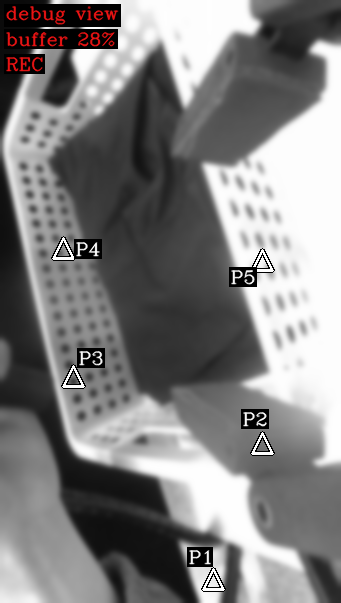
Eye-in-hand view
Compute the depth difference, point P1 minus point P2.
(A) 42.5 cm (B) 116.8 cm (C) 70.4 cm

B

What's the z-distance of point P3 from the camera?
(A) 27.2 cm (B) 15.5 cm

A

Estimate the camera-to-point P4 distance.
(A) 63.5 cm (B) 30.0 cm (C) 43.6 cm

B

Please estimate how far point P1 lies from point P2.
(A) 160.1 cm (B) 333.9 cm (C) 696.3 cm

A

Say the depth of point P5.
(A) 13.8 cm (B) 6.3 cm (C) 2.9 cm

A

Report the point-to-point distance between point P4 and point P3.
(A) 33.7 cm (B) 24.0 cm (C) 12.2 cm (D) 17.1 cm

C

